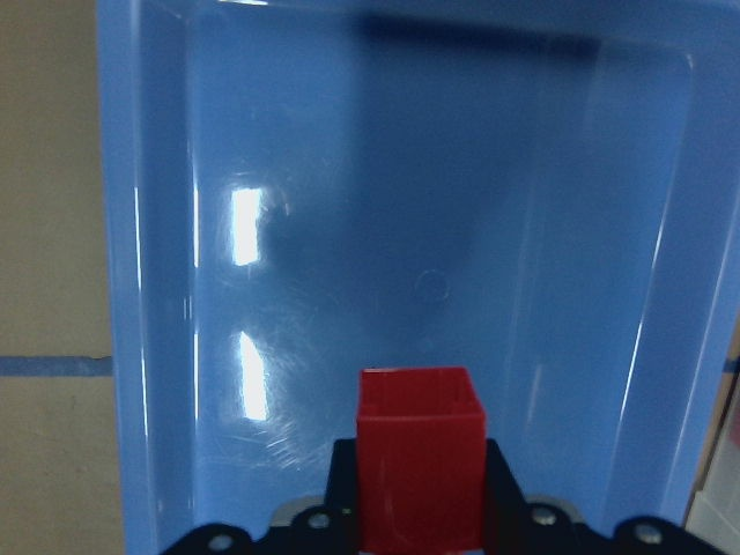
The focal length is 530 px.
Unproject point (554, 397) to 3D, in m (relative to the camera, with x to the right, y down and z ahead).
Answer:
(0.090, 0.061, 0.270)

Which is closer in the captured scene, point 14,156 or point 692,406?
point 14,156

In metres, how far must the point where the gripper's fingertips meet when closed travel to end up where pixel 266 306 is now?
0.11

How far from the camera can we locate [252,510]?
267 mm

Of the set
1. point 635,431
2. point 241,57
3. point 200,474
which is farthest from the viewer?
point 635,431

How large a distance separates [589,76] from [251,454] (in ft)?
0.76

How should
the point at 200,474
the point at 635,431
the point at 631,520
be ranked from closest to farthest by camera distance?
1. the point at 631,520
2. the point at 200,474
3. the point at 635,431

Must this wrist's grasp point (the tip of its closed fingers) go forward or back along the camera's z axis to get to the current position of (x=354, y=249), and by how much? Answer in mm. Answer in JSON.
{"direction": "forward", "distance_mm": 77}

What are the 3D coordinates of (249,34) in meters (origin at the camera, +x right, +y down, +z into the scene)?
(-0.049, -0.095, 0.208)

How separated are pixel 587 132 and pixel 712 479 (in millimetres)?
206

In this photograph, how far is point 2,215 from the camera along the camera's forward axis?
216 millimetres

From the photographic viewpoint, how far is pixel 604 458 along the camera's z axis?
0.28m

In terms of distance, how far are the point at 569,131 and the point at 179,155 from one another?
16.5 cm

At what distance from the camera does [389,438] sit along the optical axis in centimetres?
13.0

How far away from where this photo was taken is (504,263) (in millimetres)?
248

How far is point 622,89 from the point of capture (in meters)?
0.23

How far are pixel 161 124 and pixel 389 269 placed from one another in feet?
0.36

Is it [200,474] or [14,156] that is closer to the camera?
[14,156]

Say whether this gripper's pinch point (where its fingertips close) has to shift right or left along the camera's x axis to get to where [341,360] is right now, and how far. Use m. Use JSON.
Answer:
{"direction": "left", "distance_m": 0.028}

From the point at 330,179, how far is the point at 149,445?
0.13m

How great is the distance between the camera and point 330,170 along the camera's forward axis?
0.23 meters

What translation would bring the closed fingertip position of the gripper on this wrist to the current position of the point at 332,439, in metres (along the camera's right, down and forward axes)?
(-0.033, 0.021, 0.101)

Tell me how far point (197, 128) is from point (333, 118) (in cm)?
5.5

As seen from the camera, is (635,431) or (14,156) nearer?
(14,156)

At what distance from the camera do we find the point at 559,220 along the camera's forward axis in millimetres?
245

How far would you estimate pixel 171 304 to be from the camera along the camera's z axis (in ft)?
0.73

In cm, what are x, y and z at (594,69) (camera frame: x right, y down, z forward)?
(9.4, -8.8, 22.8)
